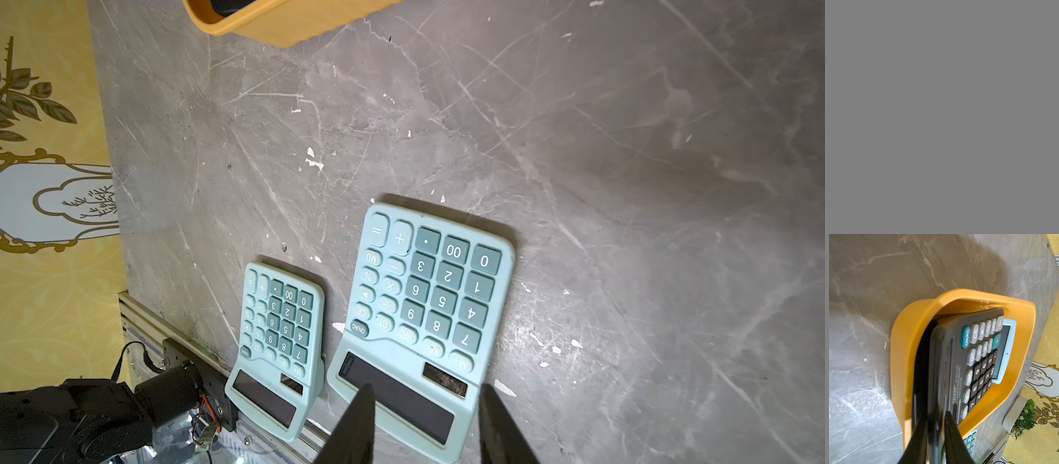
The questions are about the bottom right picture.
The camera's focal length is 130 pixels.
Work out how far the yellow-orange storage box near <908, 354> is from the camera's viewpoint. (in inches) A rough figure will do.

3

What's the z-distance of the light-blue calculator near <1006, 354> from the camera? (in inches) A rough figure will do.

9

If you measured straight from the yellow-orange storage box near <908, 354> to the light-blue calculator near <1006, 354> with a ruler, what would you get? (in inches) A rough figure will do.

8

